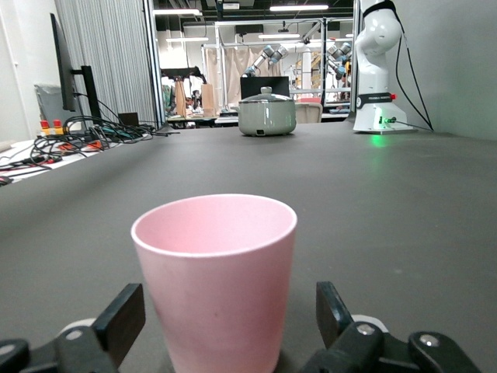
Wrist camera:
The range from the camera to the cup at (217, 272) is 4 inches.
